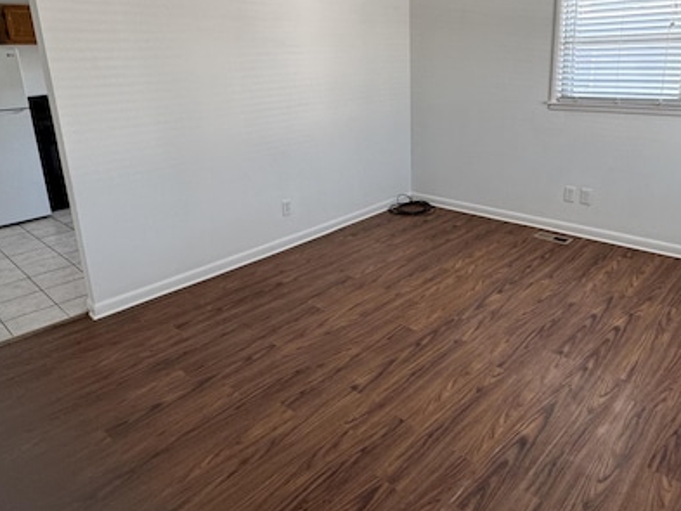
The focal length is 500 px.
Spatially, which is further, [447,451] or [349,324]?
[349,324]

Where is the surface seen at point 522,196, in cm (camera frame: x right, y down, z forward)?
(157, -52, 419)

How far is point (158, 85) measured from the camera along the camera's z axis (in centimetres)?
301

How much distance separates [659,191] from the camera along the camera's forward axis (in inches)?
135

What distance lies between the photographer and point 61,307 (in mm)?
3317

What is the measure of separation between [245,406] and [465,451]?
3.19 feet

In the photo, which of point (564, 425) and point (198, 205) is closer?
point (564, 425)

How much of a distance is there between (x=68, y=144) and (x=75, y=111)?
184mm

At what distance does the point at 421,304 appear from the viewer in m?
3.10

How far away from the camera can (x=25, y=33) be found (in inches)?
190

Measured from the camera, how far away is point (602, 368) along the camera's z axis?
7.93 feet

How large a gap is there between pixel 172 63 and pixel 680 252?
145 inches

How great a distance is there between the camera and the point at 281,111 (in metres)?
3.69

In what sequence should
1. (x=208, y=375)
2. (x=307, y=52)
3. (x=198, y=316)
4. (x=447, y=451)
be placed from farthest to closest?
(x=307, y=52) → (x=198, y=316) → (x=208, y=375) → (x=447, y=451)

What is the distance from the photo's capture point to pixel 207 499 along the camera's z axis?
6.25ft

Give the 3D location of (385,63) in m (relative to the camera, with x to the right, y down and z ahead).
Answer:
(0.41, -1.76, 4.35)

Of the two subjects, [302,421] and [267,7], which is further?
[267,7]

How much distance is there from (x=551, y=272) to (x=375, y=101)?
7.02 ft

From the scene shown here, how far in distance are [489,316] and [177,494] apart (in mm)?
1817

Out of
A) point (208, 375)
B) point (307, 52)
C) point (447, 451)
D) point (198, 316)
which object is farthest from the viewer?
point (307, 52)

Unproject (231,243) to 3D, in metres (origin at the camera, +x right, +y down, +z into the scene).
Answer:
(-0.79, -0.11, 3.72)

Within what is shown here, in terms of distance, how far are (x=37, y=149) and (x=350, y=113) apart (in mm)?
3202

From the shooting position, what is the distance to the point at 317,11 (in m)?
3.70
